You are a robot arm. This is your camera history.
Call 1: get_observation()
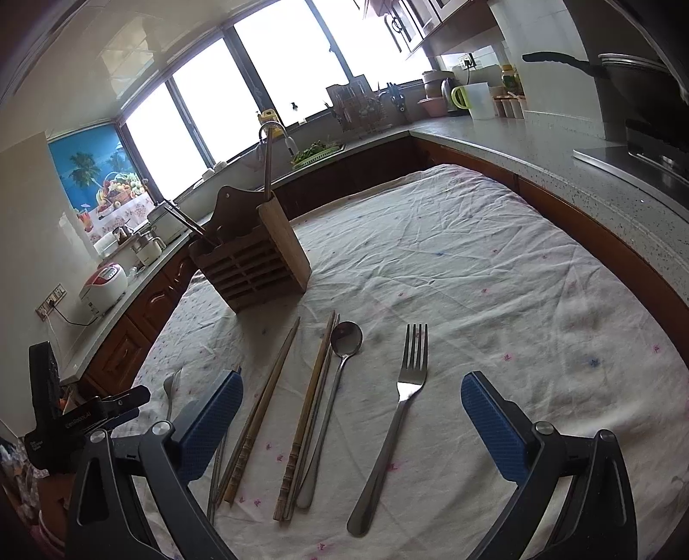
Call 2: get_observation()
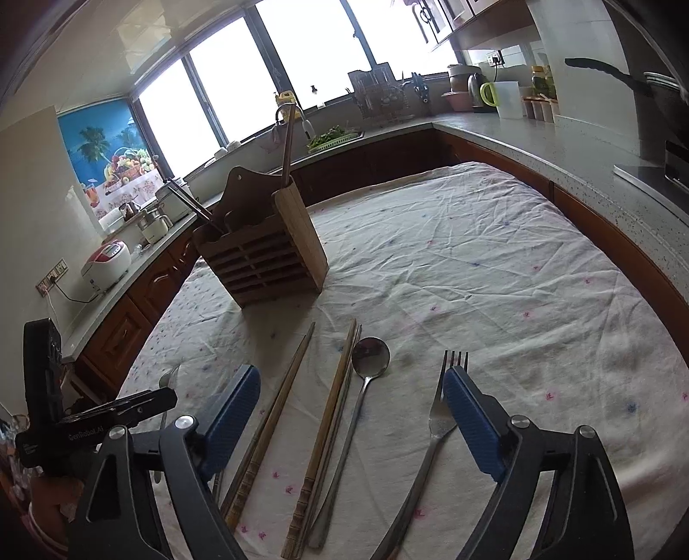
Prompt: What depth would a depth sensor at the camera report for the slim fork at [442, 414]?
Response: 17.0 centimetres.

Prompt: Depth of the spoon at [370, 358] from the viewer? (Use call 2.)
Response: 22.2 centimetres.

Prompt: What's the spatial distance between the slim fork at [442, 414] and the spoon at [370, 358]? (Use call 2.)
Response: 7.8 centimetres.

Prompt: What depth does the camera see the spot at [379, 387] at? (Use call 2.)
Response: 20.8 centimetres.

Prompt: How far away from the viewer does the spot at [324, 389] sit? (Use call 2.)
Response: 22.4 centimetres.

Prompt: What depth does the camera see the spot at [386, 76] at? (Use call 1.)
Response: 144.2 centimetres.

